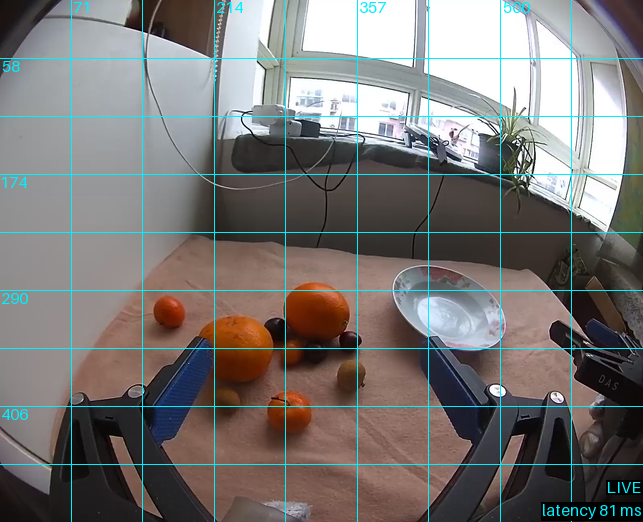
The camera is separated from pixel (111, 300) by 23.5 cm.
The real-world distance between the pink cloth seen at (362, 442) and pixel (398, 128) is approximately 139.6 cm.
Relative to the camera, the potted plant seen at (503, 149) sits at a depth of 46.0 cm.
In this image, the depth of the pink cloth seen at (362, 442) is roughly 17.0 cm.
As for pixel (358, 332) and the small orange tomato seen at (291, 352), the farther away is pixel (358, 332).
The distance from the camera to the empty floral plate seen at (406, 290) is 33.4 cm.
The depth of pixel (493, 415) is 5.0 cm.
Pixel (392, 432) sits 17.6 cm from the camera.
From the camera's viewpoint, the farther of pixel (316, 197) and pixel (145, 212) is pixel (316, 197).
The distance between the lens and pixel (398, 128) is 114.6 cm.
